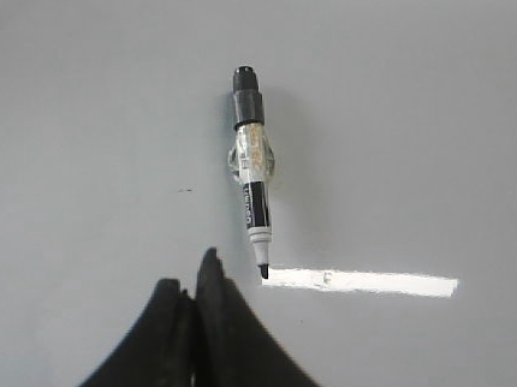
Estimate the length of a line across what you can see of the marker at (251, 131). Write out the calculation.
Physical size ≈ 11.5 cm
Edge pixels: (251, 67), (251, 243)
Apparent size = 243 − 67 = 176 px
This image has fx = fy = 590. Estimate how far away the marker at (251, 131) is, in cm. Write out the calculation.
Depth = focal length × physical size / apparent size = 590 × 11.5 / 176 = 38.6 cm
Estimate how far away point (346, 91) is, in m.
0.40
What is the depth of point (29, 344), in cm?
36.9
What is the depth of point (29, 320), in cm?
37.2
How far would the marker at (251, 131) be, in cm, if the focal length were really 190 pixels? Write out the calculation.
Depth = focal length × physical size / apparent size = 190 × 11.5 / 176 = 12.4 cm
